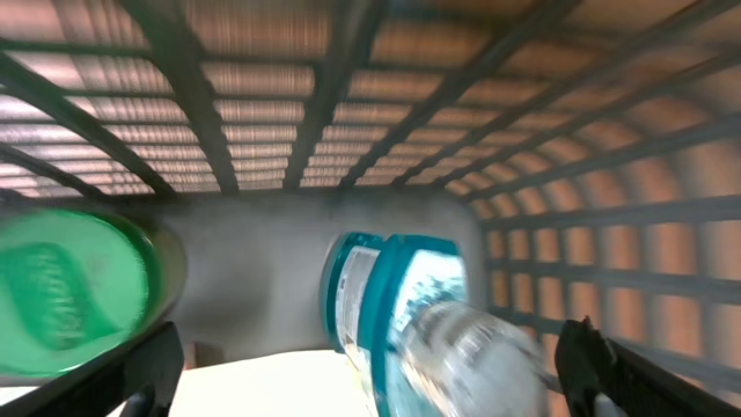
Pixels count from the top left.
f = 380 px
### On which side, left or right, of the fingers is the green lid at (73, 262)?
left

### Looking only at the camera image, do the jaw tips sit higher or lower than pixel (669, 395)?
higher

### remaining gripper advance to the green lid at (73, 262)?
5.2 centimeters

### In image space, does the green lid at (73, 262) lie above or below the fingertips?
above

